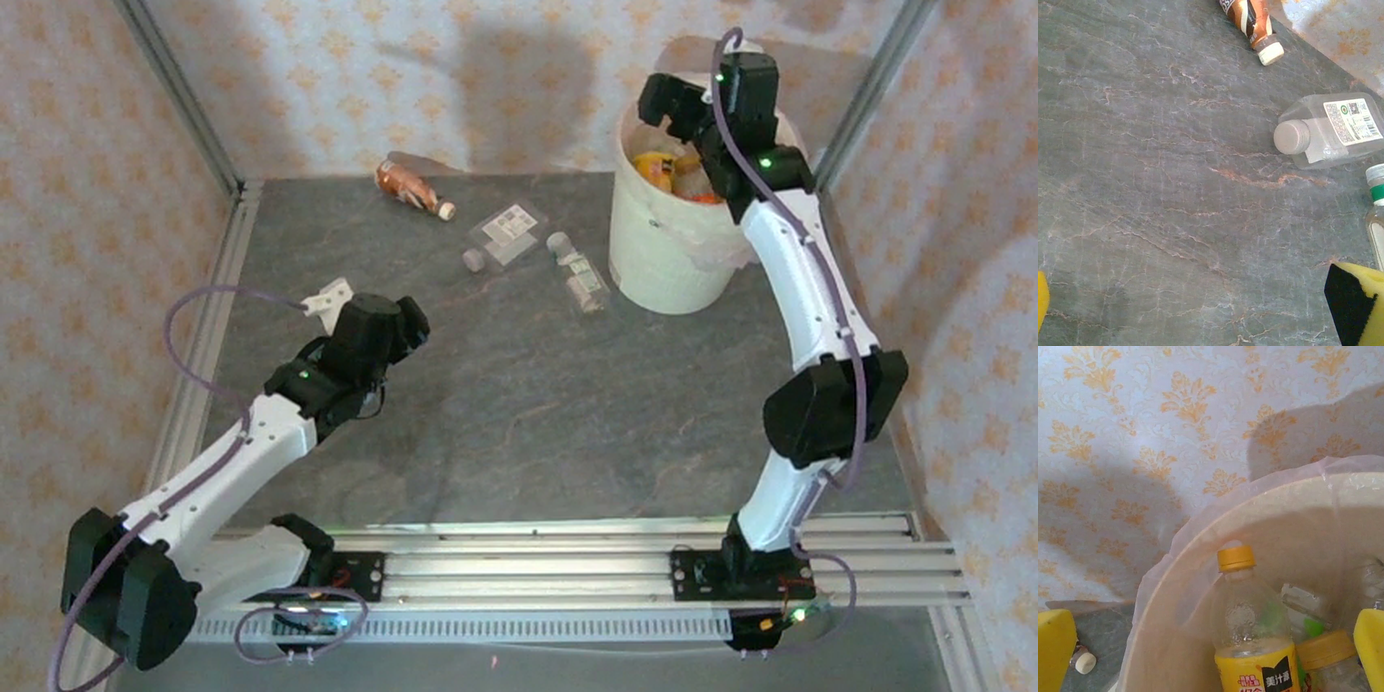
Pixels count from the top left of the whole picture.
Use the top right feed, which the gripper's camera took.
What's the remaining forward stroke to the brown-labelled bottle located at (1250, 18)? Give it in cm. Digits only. 36.3
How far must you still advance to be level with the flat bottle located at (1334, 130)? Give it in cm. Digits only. 25.8
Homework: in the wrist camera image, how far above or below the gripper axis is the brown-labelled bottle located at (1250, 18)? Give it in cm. up by 9.5
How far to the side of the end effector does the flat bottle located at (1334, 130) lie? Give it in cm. right by 17.6
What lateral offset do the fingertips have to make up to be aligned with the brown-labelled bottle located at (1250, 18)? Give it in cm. right by 8.5
